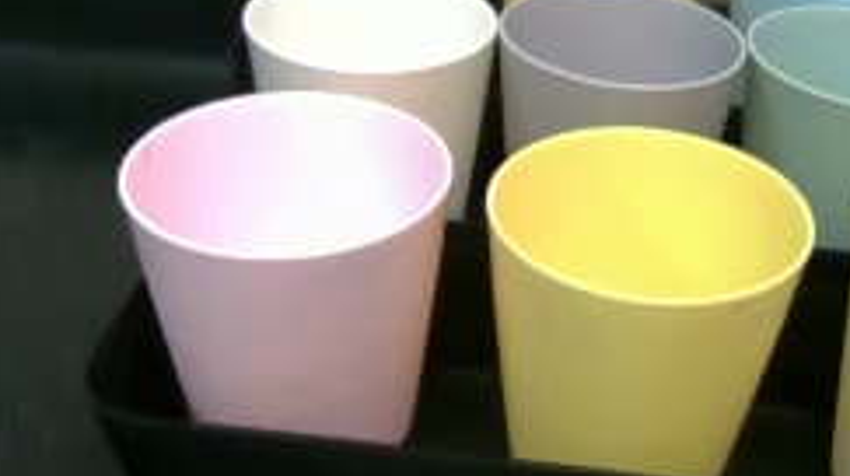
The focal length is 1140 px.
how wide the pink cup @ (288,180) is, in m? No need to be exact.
0.07
